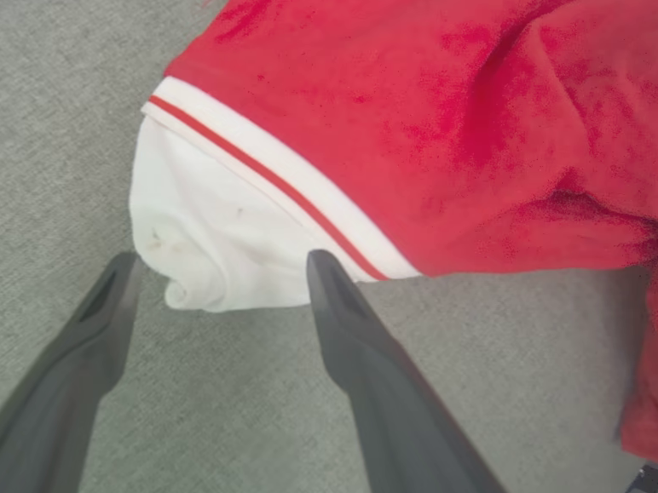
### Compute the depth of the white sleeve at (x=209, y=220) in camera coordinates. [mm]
138 mm

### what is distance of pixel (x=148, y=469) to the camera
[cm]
13.7 cm

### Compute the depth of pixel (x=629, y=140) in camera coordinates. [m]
0.167 m

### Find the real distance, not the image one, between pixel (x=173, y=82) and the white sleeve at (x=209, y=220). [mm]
59 mm

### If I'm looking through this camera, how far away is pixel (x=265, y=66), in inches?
6.4 in

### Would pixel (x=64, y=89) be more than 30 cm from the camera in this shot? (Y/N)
N

